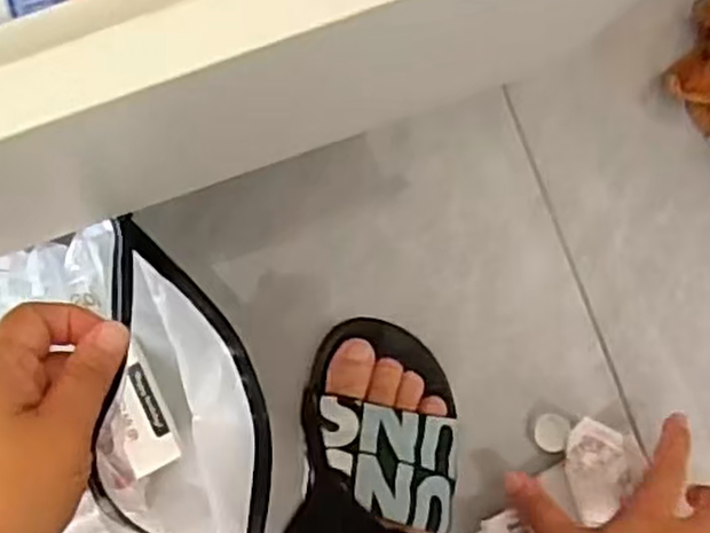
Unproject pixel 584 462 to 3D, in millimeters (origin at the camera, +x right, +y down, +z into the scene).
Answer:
(146, 128, 574)

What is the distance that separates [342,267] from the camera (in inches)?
23.71

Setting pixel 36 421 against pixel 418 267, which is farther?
pixel 418 267

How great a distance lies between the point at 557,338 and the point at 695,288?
0.107 meters

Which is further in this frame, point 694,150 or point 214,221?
point 694,150

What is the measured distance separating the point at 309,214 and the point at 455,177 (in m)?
0.109

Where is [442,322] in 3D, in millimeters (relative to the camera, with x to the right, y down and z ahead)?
(58, 39, 604)

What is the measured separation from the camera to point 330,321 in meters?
0.600

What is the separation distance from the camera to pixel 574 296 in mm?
616

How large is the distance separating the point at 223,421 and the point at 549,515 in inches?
8.33

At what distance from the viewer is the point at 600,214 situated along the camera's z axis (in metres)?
0.623

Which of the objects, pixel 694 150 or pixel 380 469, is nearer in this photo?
pixel 380 469

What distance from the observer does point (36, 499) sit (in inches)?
11.82

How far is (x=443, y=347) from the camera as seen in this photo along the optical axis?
603 mm

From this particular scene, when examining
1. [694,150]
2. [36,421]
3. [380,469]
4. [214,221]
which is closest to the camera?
[36,421]

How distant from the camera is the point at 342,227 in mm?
601

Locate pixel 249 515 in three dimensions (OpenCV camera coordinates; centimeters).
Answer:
(-5.6, 12.6, 41.6)

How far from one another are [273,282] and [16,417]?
302mm

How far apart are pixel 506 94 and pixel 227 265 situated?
0.785ft

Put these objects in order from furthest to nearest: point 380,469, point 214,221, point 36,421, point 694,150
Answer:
point 694,150
point 214,221
point 380,469
point 36,421

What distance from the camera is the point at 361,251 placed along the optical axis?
602mm

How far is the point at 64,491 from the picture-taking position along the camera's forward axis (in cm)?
31.0

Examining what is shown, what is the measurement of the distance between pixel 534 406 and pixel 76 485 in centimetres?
38.5
